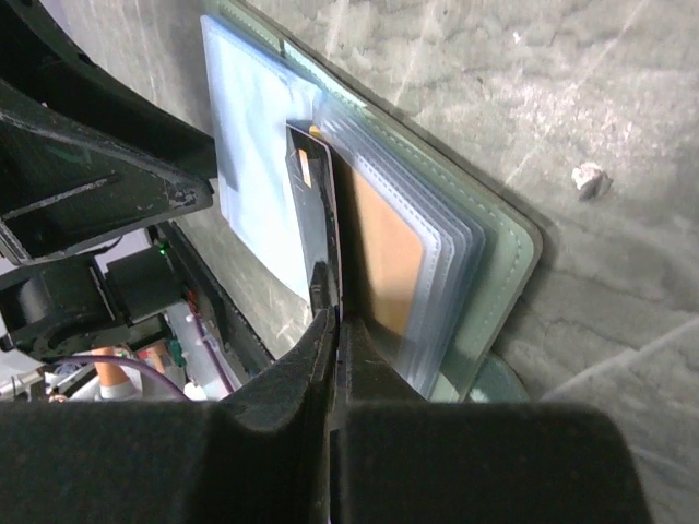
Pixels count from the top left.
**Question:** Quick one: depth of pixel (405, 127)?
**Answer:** 4.6 in

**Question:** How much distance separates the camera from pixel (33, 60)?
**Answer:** 8.2 in

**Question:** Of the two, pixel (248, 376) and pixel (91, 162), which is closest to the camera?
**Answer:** Pixel (91, 162)

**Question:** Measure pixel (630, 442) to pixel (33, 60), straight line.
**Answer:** 10.2 in

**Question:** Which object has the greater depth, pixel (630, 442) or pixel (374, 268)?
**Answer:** Pixel (374, 268)

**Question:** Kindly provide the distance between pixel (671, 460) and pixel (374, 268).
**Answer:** 3.1 in

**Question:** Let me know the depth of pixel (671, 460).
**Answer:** 3.5 in

